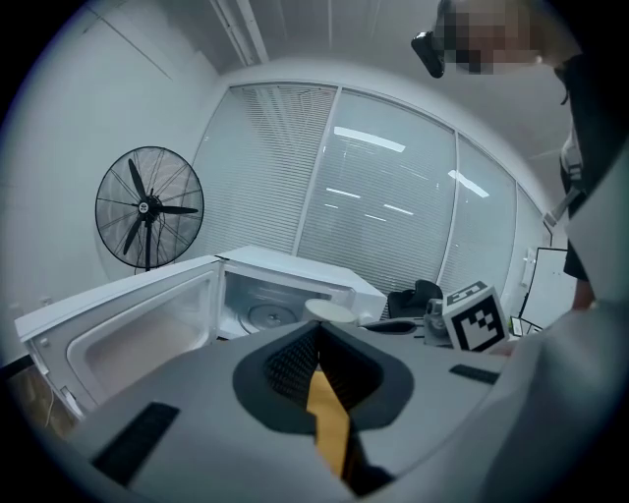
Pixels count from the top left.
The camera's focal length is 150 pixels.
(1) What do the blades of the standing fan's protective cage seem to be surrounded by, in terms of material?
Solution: The cage around the fan blades seems to be made of metal wire.
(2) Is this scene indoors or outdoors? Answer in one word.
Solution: Indoors
(3) Check whether the distance from the camera to the surface at (185, 203) is below 39 centimetres. Reply YES or NO.
Solution: NO
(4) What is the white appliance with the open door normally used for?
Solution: It is a microwave, normally used for heating food.
(5) Find which of the spot located at (329, 311) and the microwave located at (280, 295) lies farther from the camera.
Solution: It would be the microwave.
(6) Find the distance between the microwave located at (280, 295) and the spot located at (329, 311). [centimeters] No need to be exact.
Solution: Looks like 45 centimetres.
